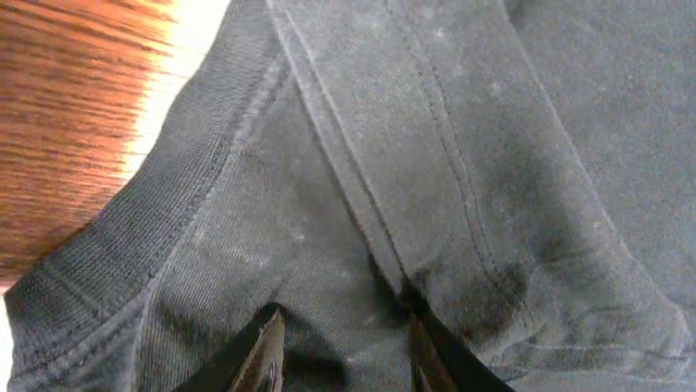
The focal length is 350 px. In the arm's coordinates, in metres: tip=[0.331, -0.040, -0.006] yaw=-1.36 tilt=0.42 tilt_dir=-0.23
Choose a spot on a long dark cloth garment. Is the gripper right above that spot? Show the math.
Long dark cloth garment: pixel (438, 145)
Going straight down, the gripper lands at: (339, 310)
Offset right in the image ≈ 0.029 m
Offset up in the image ≈ 0.049 m
Image right, in the arm's axes = (cos(yaw), sin(yaw)) = (cos(-1.36), sin(-1.36)) = (0.209, -0.978)
Image up, in the arm's axes = (-sin(yaw), cos(yaw)) = (0.978, 0.209)
Move = offset right × image right + offset up × image up = 0.029 × (0.209, -0.978) + 0.049 × (0.978, 0.209) = (0.054, -0.018) m
New position = tip + move = (0.331, -0.040) + (0.054, -0.018) = (0.385, -0.058) m
Distance to move = √(0.054² + (-0.018)²) = 0.057 m
Lined up (within 0.02 m)? 0.057 ≥ 0.02, so no
